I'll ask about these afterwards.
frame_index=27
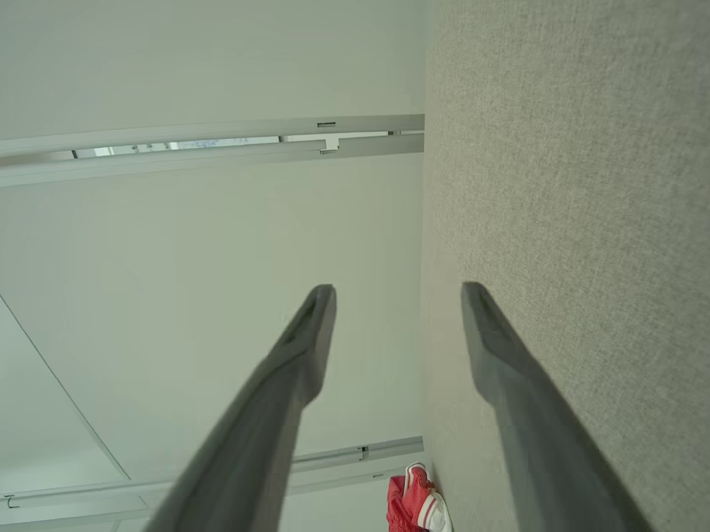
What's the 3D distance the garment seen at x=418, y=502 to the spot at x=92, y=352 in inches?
about 32.5 inches

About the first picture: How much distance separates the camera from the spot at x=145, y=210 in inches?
about 29.8 inches

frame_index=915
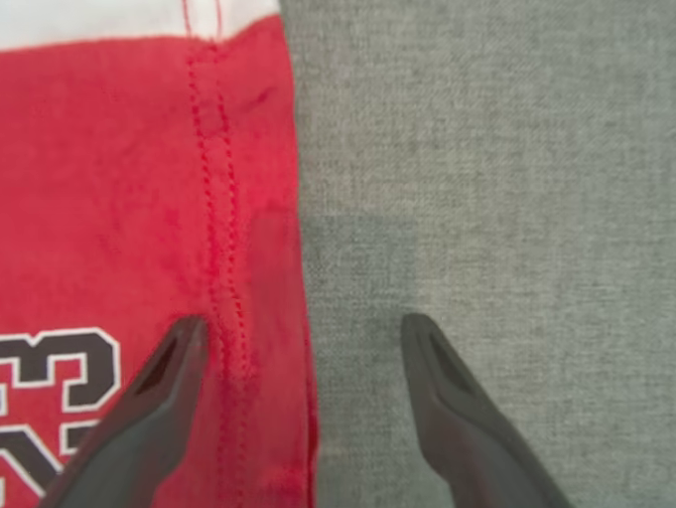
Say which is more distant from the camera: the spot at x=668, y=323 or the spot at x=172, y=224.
the spot at x=668, y=323

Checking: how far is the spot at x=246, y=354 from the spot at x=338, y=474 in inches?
about 1.4 inches

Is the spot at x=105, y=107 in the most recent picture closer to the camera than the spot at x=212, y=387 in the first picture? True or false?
true

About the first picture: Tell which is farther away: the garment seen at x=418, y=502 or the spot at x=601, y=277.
the garment seen at x=418, y=502

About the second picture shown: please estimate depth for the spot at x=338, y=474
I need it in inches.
about 4.2 inches

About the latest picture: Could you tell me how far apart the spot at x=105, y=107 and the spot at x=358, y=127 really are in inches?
about 2.1 inches

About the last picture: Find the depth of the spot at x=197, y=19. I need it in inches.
about 4.0 inches

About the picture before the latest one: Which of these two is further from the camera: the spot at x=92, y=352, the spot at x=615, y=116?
the spot at x=92, y=352

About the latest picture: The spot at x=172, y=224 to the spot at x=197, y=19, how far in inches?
about 1.7 inches

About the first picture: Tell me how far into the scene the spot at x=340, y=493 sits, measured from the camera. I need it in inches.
about 42.6 inches

